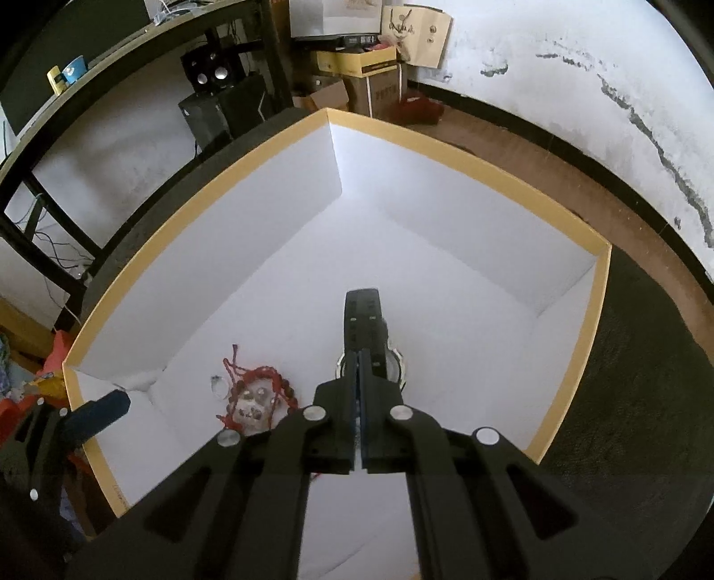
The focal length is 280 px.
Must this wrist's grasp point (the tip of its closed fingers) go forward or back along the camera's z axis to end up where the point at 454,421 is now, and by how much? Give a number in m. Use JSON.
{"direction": "forward", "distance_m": 0.050}

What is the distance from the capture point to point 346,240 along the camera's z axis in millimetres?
260

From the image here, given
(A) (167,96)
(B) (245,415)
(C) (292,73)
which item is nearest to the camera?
(B) (245,415)

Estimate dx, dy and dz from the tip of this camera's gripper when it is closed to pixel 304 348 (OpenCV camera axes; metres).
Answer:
(-0.045, 0.009, 0.087)

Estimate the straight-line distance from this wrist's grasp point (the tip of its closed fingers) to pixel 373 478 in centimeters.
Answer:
10.6

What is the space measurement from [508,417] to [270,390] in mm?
176

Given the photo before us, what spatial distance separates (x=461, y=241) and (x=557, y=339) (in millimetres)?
115

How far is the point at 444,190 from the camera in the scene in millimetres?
188

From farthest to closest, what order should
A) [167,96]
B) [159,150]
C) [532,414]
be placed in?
[159,150]
[167,96]
[532,414]

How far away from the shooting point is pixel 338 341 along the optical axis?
8.51 inches

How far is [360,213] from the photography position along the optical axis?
0.27m

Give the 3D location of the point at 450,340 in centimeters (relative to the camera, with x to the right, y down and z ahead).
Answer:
(7.3, 3.8, 20.7)

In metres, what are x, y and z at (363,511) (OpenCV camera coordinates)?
(0.004, 0.161, 0.154)

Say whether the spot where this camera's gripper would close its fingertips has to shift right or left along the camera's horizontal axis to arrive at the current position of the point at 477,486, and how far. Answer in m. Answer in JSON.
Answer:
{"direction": "right", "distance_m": 0.030}

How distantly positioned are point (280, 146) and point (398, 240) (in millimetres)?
138

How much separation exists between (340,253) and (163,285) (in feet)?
0.53

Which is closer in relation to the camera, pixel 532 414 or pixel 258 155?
pixel 532 414

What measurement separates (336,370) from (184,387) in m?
0.15

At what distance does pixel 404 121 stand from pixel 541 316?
1265mm

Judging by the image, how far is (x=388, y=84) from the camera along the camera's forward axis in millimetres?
1015

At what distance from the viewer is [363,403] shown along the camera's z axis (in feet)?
0.29

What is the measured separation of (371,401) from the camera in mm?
88

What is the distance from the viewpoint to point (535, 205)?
0.455 feet

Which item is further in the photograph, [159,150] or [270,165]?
[159,150]

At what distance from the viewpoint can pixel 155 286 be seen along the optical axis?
0.17 metres

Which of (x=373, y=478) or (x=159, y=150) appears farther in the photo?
(x=159, y=150)

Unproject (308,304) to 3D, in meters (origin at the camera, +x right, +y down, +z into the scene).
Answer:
(-0.044, 0.011, 0.233)
